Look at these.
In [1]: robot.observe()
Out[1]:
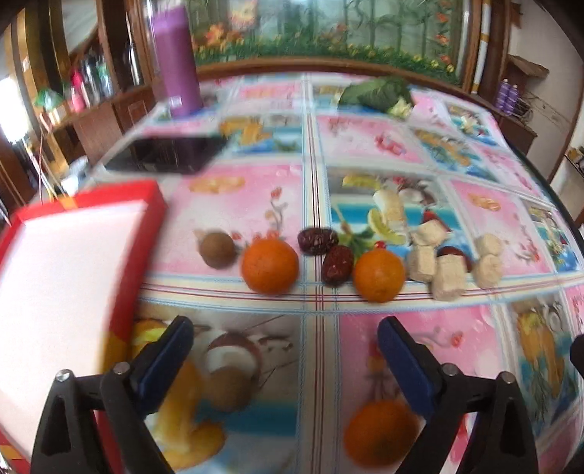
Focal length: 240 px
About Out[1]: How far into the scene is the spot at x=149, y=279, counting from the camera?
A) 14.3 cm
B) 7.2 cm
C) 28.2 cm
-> A) 14.3 cm
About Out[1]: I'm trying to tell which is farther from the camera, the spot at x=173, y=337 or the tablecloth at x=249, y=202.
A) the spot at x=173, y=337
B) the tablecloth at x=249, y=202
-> B) the tablecloth at x=249, y=202
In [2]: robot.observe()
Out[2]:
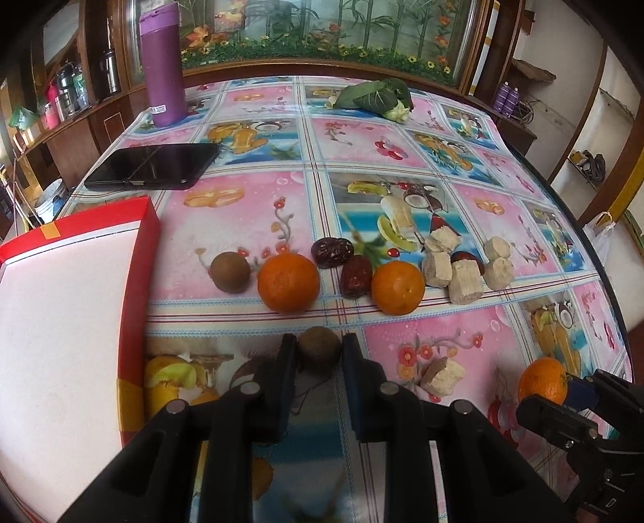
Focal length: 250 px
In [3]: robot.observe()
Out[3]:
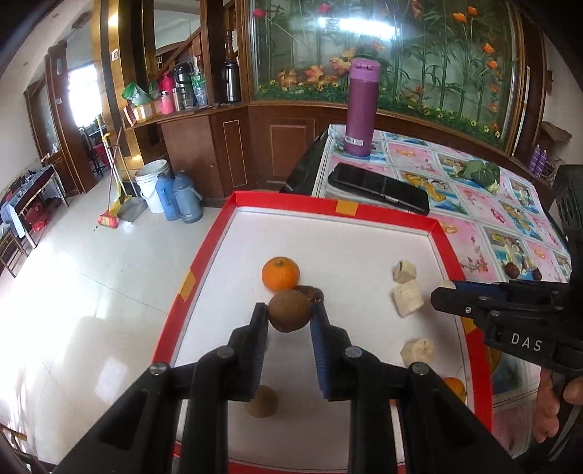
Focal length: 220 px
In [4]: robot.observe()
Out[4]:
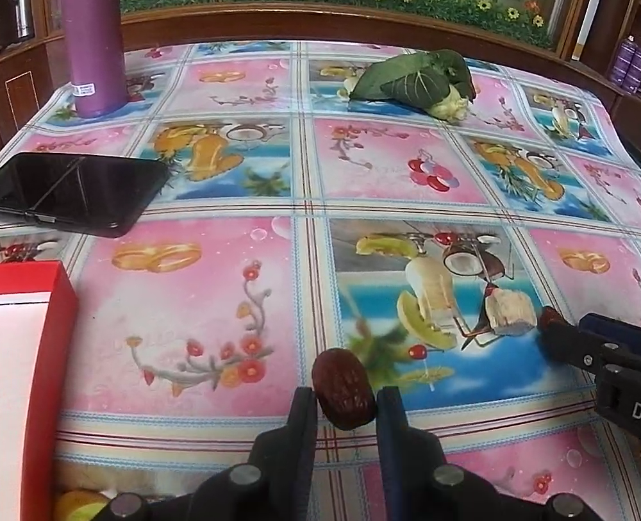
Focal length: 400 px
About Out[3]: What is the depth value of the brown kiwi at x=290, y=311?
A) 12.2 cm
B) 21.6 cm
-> A) 12.2 cm
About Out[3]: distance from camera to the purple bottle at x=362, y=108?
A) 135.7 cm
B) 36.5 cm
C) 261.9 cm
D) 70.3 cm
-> B) 36.5 cm
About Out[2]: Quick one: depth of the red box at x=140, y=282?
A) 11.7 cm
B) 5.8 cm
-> A) 11.7 cm
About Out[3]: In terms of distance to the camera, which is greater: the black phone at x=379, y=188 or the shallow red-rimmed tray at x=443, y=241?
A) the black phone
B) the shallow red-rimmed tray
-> A) the black phone
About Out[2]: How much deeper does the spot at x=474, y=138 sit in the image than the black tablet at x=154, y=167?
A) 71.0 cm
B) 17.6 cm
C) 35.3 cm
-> B) 17.6 cm
